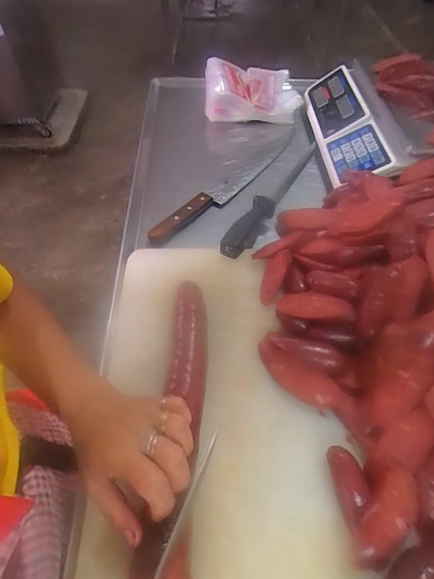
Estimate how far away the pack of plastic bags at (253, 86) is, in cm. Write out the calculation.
Edge pixels: (205, 99), (302, 99)
True size ≈ 20.7 cm
Size in the image = 302 - 205 = 97 px
Focal length ≈ 340 px
Depth = focal length * true size / size in the image = 340 * 20.7 / 97 = 72.6 cm
